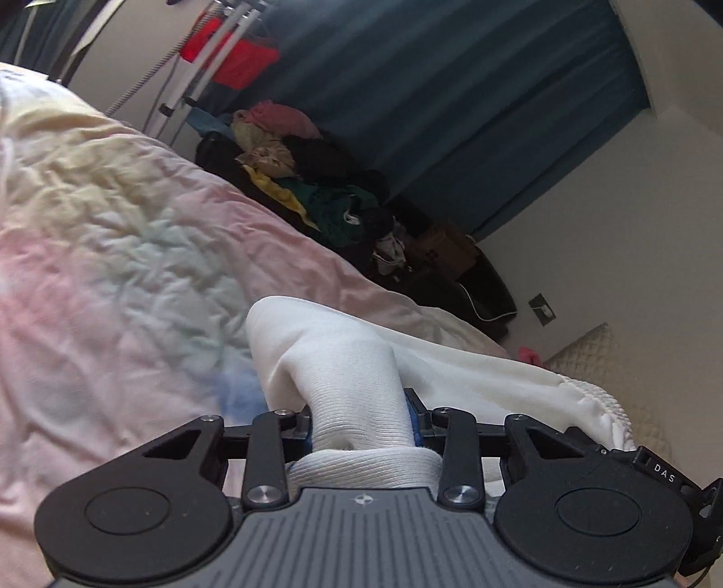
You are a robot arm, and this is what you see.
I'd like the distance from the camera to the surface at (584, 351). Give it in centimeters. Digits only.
123.1

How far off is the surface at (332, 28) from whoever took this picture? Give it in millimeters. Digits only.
1010

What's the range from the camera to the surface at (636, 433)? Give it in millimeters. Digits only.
924

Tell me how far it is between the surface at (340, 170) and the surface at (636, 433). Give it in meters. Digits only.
1.557

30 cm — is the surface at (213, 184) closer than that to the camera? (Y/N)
N.

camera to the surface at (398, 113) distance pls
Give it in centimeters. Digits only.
135.9

